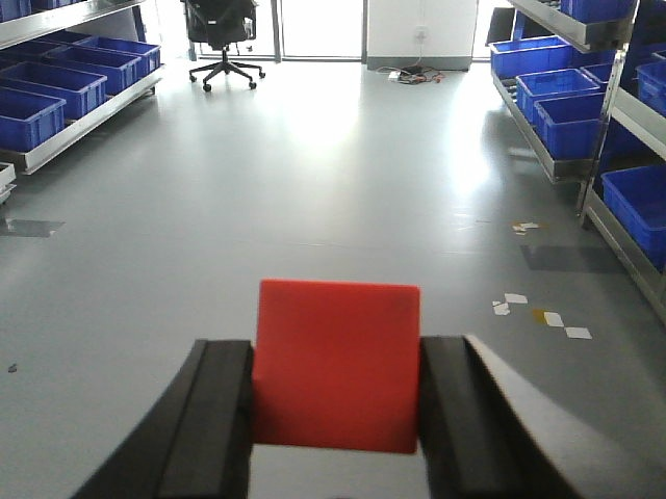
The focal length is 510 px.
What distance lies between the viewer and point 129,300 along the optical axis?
1.742 m

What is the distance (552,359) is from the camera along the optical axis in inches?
58.34

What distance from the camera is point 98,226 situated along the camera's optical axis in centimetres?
219.4

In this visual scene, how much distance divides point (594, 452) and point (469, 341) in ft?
0.121

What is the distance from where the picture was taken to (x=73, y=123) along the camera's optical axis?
267.7 cm

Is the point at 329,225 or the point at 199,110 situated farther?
the point at 199,110

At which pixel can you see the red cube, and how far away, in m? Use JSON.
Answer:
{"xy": [338, 365], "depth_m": 0.105}

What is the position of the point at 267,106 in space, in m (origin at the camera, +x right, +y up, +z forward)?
(-0.460, 0.905, 3.707)

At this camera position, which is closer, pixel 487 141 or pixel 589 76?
pixel 589 76

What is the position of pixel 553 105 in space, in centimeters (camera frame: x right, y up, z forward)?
(101.8, 58.4, 238.6)

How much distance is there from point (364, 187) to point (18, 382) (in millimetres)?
1618

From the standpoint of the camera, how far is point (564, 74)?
2.806 meters

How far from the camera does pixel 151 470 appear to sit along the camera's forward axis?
74 millimetres

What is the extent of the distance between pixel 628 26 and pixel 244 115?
237.1 centimetres

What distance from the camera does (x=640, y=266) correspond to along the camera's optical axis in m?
1.633

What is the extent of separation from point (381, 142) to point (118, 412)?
215.4 cm

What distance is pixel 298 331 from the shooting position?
0.349 feet
